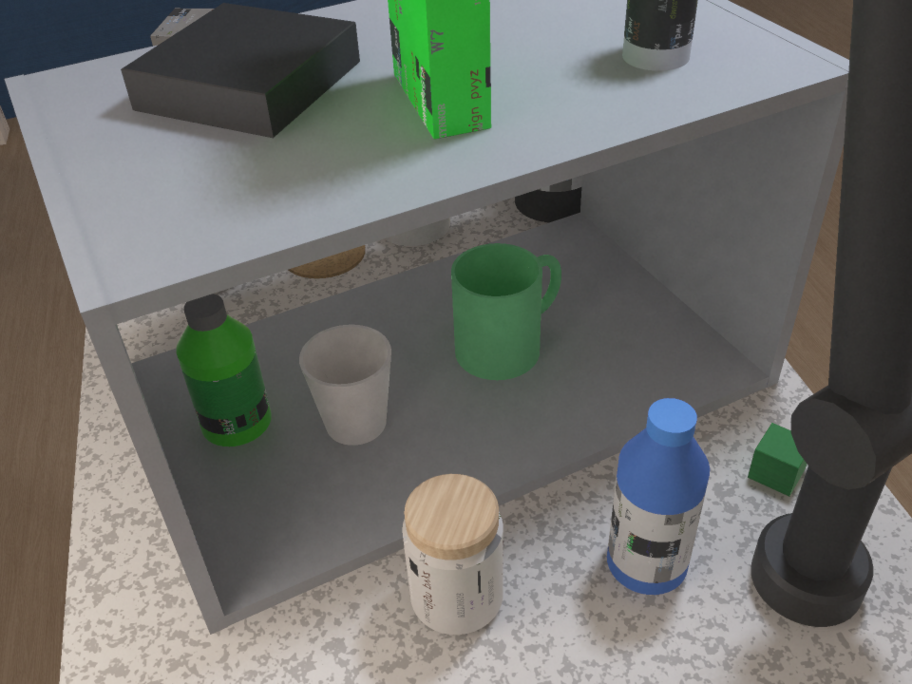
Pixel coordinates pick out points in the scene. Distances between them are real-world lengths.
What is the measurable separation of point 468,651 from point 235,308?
0.45 metres

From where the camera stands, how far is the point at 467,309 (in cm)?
76.3

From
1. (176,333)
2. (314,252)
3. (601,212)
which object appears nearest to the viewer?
(314,252)

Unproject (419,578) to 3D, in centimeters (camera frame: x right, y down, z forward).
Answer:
(-2.4, 15.5, 59.9)

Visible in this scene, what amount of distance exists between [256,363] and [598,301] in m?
0.34

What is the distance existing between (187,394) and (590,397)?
0.35 m

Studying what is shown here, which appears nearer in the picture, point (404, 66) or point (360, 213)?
point (360, 213)

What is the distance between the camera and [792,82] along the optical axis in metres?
0.60

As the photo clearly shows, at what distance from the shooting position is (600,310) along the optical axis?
2.860 ft

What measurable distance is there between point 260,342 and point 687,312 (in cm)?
40.4

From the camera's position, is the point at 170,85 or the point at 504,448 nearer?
the point at 170,85

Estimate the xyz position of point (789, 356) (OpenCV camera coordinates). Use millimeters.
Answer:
(752, 33, 2052)

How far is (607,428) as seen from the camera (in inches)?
29.80

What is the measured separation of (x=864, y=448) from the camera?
51.1 cm

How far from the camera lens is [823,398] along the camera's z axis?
1.725 ft

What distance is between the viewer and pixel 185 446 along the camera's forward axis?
759 mm

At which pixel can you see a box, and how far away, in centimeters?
(243, 68), 57.8 centimeters

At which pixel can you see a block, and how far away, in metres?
[777, 461], 0.700 metres

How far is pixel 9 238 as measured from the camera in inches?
99.18
